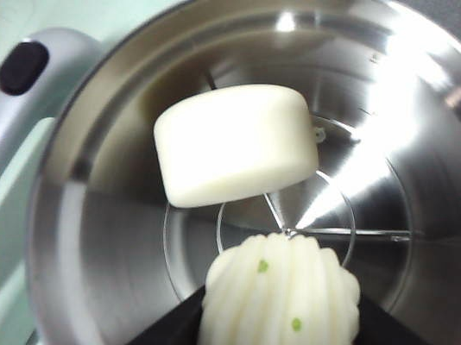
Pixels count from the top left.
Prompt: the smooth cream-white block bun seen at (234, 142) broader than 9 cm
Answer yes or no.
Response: No.

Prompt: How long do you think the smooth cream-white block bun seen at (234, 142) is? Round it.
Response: 6 cm.

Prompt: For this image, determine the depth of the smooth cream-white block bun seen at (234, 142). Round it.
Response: 13 cm.

